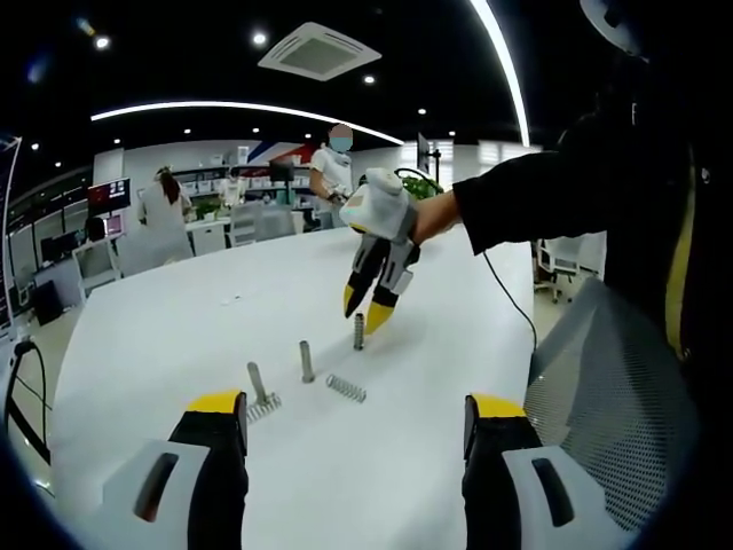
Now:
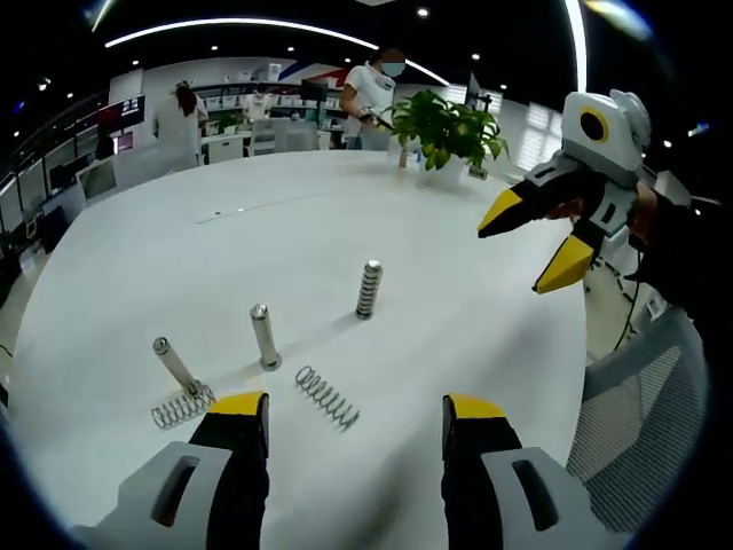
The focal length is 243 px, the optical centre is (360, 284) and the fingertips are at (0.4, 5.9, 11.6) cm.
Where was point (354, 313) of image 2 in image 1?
[352, 347]
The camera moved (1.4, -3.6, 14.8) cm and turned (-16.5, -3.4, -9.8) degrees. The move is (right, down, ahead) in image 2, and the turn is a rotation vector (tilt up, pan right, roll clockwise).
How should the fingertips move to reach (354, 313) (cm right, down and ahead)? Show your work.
Same point in image 1: (352, 347)
Lens distortion: too large to triangulate
Depth ≈ 23.3 cm
Right of the camera = (x - centre x) × depth / focal length = (354 - 360) × 23.3 / 243 = -0.6 cm
Down from the camera = (y - centre y) × depth / focal length = (313 - 284) × 23.3 / 243 = 2.8 cm
From the fingertips = (right, down, depth) - fingertips = (-0.6, 2.8, 23.3) - (0.4, 5.9, 11.6) = (-1.0, -3.1, 11.7) cm
Between the fingers? no
